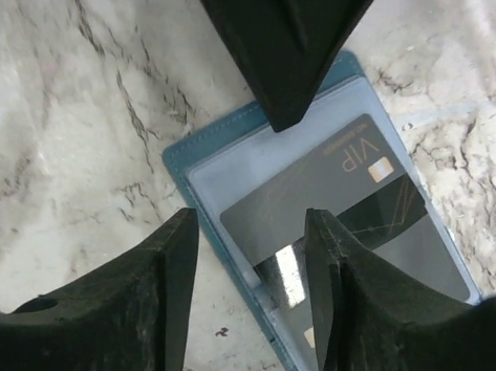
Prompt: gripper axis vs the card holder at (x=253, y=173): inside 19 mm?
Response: No

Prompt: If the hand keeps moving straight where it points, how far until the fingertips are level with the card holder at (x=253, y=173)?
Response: Something like 50 mm.

